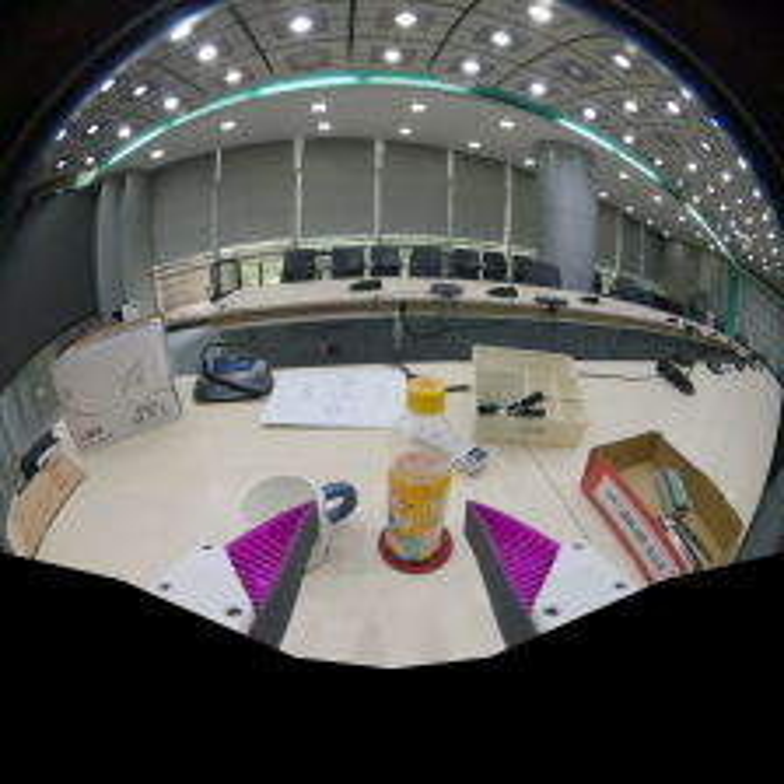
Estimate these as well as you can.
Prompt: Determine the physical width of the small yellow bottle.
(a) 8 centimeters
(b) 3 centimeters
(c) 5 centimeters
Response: c

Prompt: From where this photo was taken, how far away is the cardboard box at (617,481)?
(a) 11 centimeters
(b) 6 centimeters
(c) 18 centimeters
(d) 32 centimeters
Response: d

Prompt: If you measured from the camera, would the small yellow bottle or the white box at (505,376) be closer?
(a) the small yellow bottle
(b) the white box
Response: a

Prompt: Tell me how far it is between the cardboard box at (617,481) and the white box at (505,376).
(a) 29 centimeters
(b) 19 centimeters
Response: a

